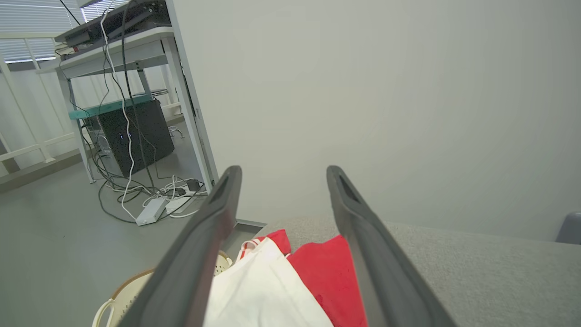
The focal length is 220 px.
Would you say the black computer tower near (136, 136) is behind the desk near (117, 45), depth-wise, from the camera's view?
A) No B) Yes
B) Yes

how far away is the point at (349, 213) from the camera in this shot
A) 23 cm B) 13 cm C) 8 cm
C) 8 cm

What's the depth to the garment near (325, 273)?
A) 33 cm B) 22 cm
B) 22 cm

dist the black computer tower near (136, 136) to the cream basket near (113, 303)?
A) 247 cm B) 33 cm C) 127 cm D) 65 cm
C) 127 cm

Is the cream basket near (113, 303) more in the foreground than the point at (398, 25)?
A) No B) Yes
A) No

